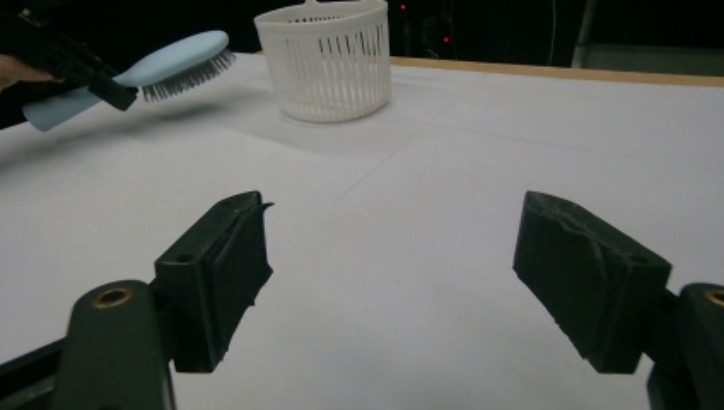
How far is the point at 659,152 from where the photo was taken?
258 mm

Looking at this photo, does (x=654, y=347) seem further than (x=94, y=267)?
No

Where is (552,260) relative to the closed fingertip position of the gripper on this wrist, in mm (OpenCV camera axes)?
(36, 6, -27)

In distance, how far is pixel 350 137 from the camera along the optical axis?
13.28 inches

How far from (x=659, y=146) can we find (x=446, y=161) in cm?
15.1

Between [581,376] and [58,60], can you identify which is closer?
[581,376]

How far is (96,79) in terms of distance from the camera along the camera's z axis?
14.71 inches

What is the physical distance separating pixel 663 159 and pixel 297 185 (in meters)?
0.26

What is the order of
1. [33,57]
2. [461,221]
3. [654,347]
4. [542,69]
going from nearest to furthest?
[654,347] < [461,221] < [33,57] < [542,69]

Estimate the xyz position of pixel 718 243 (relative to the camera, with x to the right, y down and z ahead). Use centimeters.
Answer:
(17.9, 2.0, 18.5)

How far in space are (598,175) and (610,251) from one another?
209 millimetres

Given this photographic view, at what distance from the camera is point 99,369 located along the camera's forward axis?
0.05 metres

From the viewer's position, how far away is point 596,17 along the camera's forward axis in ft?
4.46

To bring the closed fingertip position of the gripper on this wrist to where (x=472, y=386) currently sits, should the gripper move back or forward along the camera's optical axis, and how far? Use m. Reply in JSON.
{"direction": "forward", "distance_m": 0.032}

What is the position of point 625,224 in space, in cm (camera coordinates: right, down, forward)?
(14.6, 1.1, 20.4)

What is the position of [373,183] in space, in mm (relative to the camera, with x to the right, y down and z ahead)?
(9, -15, 271)

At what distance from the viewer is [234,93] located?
0.49 metres

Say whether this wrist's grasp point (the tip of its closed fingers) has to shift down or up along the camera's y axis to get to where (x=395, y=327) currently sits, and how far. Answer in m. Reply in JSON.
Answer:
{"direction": "down", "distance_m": 0.050}

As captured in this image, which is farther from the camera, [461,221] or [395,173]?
[395,173]

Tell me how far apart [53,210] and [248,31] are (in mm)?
1187

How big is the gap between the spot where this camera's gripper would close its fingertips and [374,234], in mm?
113

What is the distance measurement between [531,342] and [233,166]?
0.26 meters

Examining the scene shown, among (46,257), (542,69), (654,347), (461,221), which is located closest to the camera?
(654,347)

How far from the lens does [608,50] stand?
4.536 feet

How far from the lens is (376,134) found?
13.28 inches

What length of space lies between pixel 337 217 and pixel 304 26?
0.17 metres

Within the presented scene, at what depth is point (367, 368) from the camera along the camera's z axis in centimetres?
15.6
